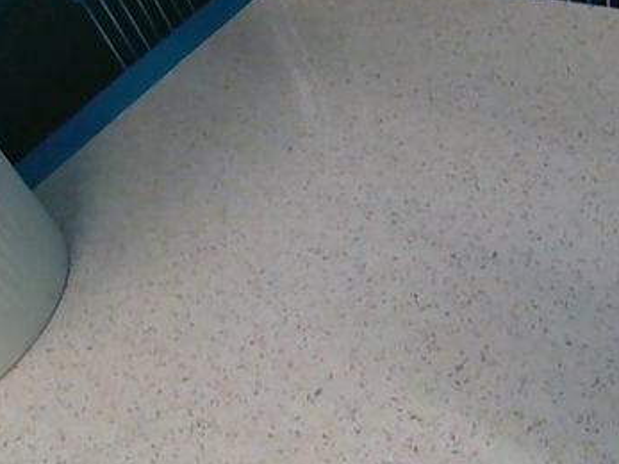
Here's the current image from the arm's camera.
[INFO] the surface at (591, 286) → the surface at (259, 147) length: 30.3 centimetres.
[INFO] deeper object, the surface at (186, 82) vs the surface at (88, 341): The surface at (186, 82).
[INFO] the surface at (250, 63) camera distance: 69.3 centimetres.
[INFO] real distance the surface at (88, 341) to the surface at (250, 63): 32.3 centimetres.
